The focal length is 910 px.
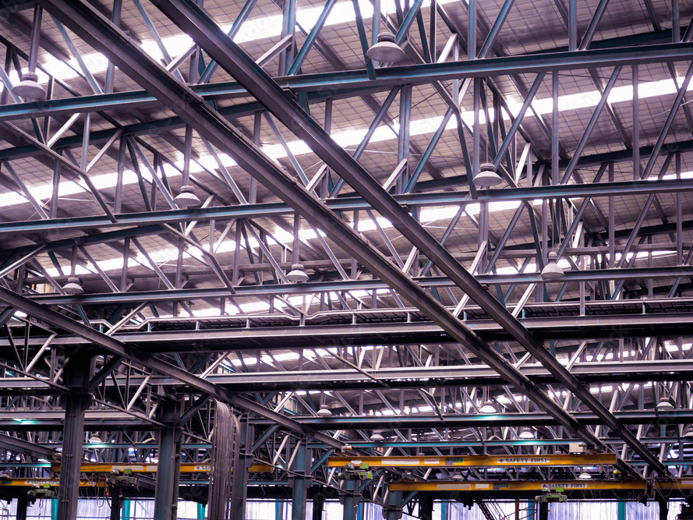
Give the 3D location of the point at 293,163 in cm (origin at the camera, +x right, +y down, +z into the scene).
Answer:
(-96, -176, 1655)

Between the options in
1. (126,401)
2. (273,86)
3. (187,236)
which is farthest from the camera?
(126,401)

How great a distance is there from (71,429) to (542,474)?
30723mm

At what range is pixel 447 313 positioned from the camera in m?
21.7

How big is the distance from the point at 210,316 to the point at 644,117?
42.1ft

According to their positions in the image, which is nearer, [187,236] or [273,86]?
[273,86]

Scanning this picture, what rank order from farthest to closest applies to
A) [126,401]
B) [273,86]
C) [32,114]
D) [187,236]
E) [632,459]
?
[632,459], [126,401], [187,236], [32,114], [273,86]

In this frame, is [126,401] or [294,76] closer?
[294,76]

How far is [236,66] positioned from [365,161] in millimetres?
11148

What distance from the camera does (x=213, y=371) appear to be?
33.8 metres

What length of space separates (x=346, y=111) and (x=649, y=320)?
9487mm

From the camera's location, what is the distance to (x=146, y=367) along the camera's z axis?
30.0 metres

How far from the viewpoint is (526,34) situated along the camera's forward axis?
63.2ft

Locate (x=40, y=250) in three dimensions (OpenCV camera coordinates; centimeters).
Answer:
(-808, -25, 2412)

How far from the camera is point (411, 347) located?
33.8 meters

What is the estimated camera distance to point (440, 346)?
35818 mm

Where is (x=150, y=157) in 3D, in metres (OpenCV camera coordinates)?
(-4.87, -2.54, 22.73)

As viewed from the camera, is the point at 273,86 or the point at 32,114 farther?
the point at 32,114

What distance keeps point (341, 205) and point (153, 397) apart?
19.4 metres

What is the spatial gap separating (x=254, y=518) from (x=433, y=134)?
44.6m

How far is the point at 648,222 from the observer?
27755mm

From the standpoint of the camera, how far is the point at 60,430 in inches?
1592

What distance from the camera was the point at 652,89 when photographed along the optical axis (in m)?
20.7
